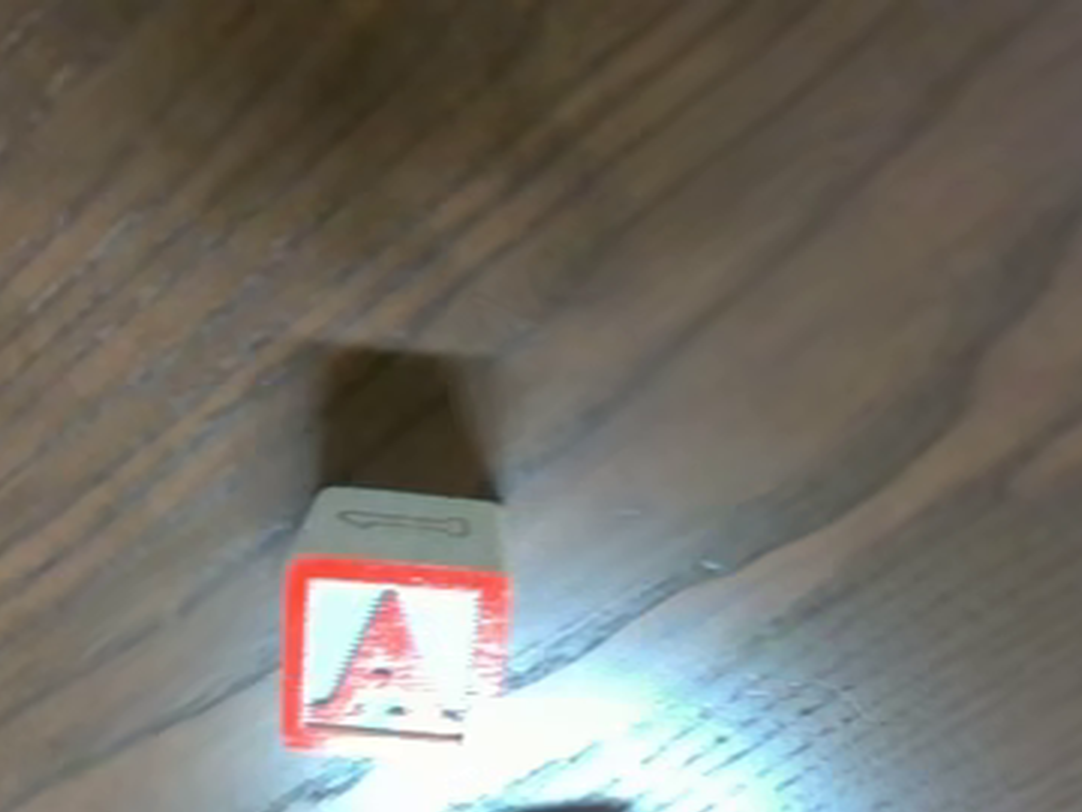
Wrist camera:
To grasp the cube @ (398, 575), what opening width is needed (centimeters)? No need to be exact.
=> About 3 centimeters, judging by the image.
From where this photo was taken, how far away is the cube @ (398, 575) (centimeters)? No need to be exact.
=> Somewhere near 13 centimeters.
